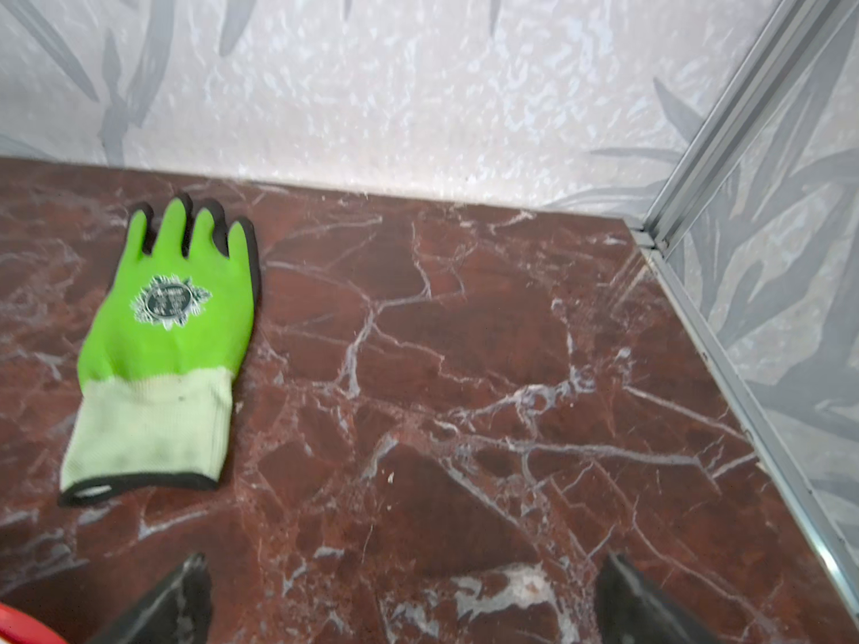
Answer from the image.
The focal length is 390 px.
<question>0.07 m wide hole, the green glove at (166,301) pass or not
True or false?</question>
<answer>False.</answer>
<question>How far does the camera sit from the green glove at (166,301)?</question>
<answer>26.3 cm or so.</answer>
